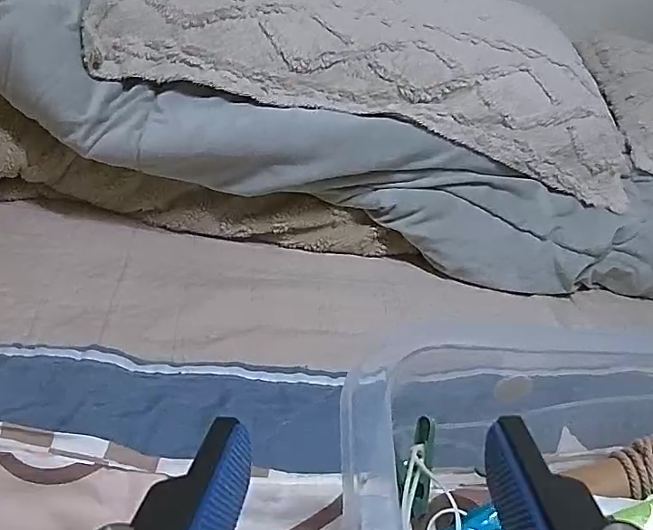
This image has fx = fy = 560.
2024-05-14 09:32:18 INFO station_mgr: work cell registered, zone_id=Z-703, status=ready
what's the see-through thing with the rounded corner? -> It's a clear plastic bin.
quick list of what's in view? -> Bedding with a fluffy textured blanket and a grey-blue quilt, a clear plastic bin with a white cord and other small items in it, and two gripper fingers.
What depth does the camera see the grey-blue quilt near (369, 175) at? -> about 58.2 centimeters
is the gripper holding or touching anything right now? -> Nothing visible between the fingers.
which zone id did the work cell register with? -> It registered with zone id Z-703.
